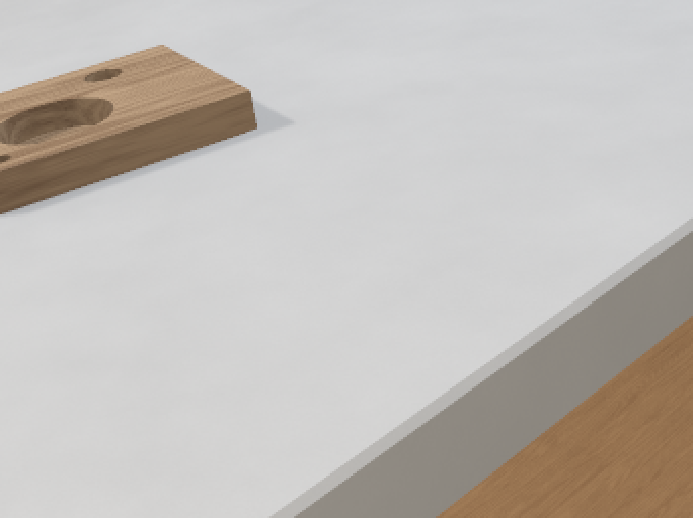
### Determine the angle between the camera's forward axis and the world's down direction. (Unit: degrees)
63

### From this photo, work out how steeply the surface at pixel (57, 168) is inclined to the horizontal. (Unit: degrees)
90

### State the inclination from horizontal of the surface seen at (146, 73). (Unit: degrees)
0

